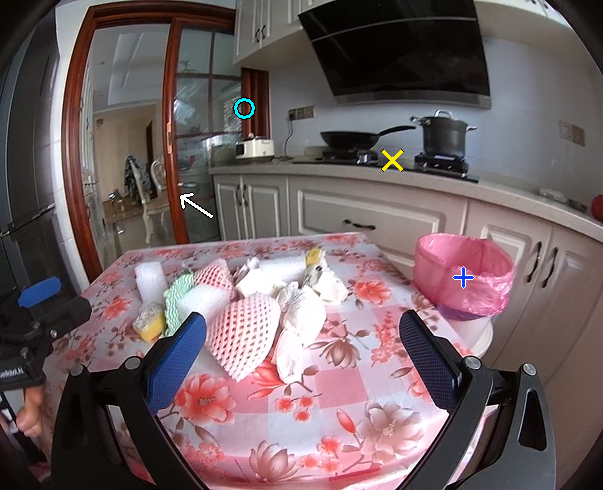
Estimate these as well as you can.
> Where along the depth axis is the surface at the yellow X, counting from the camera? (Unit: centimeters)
76 cm.
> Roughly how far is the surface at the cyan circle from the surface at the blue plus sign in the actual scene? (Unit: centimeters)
194 cm.
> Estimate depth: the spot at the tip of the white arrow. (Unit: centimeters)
149 cm.
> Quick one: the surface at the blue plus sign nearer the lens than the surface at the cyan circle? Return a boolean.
True
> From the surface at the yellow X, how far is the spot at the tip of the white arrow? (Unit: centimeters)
141 cm.
